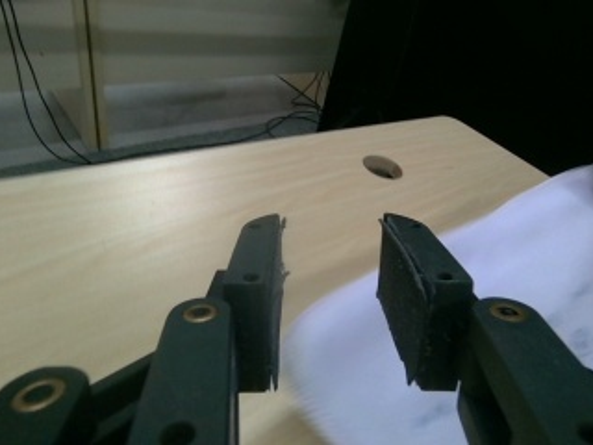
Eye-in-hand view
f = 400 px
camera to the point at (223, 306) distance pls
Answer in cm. 7.0 cm, roughly.
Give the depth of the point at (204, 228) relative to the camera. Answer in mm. Around 327 mm.
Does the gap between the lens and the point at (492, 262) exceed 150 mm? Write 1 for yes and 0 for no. 1
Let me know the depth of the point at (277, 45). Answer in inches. Looks like 67.0 in.
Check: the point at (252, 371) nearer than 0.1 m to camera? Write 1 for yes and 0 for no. 1
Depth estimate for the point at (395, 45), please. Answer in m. Approximately 1.326 m.
